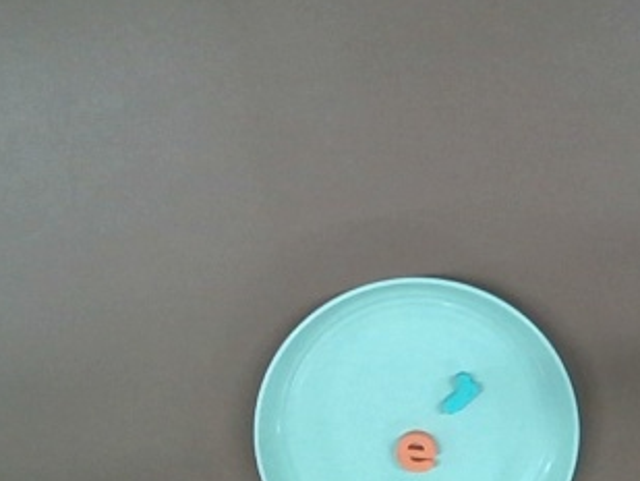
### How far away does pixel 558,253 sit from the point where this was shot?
18.9 in

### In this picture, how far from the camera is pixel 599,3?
18.1 in

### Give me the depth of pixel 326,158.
19.4 in

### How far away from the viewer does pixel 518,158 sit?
18.8 in

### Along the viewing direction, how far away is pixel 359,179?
19.3 in

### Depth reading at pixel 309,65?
19.2 in

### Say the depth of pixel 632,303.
18.8 in

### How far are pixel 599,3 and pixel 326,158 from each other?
7.3 in

